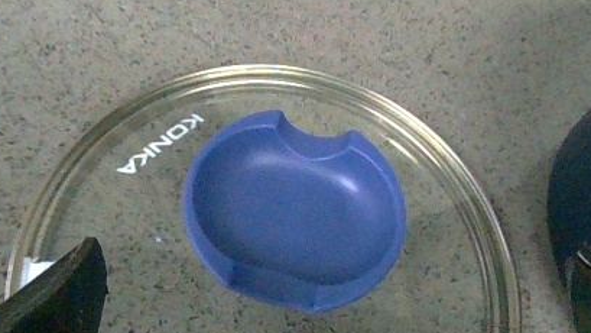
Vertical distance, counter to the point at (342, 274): 4.7 cm
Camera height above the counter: 18.6 cm
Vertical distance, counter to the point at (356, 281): 5.3 cm
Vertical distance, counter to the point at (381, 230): 4.9 cm
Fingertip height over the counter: 9.2 cm
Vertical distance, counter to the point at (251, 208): 4.4 cm
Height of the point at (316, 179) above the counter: 4.7 cm
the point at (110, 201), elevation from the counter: 0.0 cm
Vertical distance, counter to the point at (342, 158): 5.0 cm
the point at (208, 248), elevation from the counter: 5.3 cm
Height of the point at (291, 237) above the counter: 4.3 cm
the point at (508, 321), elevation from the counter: 0.0 cm
